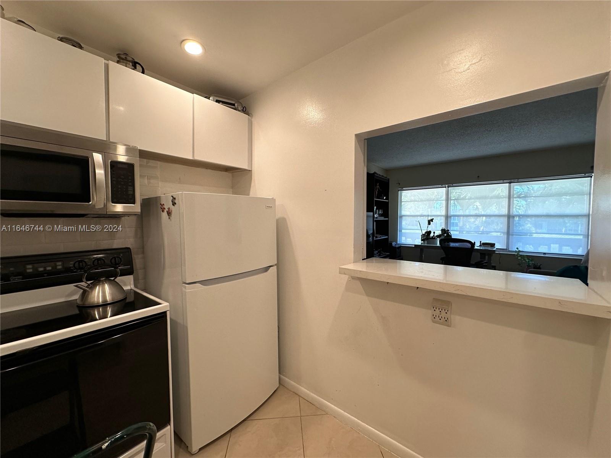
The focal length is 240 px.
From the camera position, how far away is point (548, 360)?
997 millimetres

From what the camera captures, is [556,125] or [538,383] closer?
[538,383]

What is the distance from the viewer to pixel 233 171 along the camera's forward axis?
89.1 inches

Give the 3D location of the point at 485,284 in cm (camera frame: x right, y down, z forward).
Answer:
(79, 24, 104)

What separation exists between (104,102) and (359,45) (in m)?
1.53

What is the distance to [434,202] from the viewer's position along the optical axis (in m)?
5.45

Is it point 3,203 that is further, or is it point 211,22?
point 211,22

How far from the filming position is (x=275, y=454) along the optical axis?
1407 mm

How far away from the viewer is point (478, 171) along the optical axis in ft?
16.0

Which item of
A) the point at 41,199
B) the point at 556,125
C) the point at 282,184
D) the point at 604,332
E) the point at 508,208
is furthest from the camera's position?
the point at 508,208

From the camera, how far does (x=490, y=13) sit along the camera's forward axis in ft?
3.48

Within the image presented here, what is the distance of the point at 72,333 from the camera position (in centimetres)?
97

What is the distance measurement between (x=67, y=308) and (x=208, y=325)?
0.68m

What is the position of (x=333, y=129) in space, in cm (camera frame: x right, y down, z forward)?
(19, -68, 161)

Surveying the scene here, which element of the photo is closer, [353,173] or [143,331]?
[143,331]

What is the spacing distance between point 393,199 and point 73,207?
5.94m

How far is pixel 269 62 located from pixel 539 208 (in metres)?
5.34

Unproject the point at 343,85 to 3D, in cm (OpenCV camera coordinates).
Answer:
(25, -94, 156)

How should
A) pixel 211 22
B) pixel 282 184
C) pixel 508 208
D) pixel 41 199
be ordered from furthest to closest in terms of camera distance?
pixel 508 208 > pixel 282 184 > pixel 211 22 > pixel 41 199

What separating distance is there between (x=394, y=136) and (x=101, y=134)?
125 inches

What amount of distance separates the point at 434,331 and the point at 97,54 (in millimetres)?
2665

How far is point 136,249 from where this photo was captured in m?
1.73
